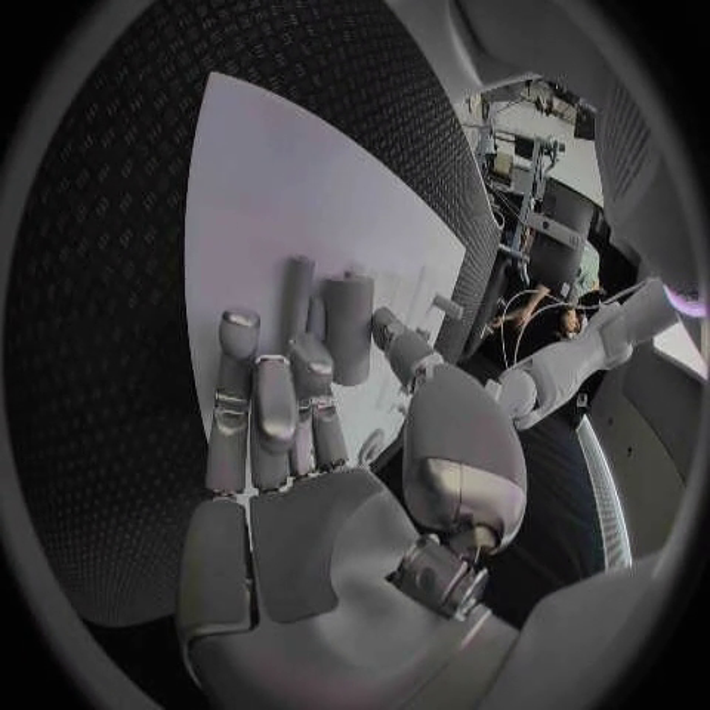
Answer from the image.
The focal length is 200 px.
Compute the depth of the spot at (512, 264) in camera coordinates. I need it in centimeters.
It's roughly 102.8 centimeters from the lens.
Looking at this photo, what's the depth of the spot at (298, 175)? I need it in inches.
Roughly 3.5 inches.
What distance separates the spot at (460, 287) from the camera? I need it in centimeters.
Looks like 36.9 centimeters.
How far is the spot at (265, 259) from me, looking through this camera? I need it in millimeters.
Approximately 100 millimeters.
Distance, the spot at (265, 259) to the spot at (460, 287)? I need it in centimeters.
My estimate is 39.5 centimeters.
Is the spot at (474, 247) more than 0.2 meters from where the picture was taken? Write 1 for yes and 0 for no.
1
